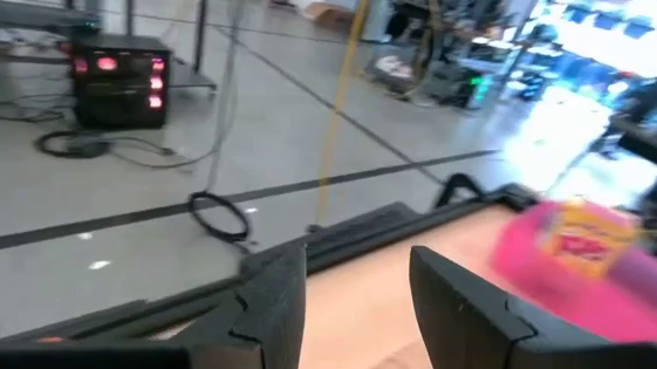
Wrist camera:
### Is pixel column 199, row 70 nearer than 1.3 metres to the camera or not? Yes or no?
no

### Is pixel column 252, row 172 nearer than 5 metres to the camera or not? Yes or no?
yes

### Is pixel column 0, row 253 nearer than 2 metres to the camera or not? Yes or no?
yes

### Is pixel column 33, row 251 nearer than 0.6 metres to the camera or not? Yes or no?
no

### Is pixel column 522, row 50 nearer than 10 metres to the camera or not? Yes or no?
yes

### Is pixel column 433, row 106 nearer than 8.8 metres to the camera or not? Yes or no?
yes

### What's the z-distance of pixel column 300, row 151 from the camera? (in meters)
2.55 metres

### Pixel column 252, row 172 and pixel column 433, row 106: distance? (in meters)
2.90 metres

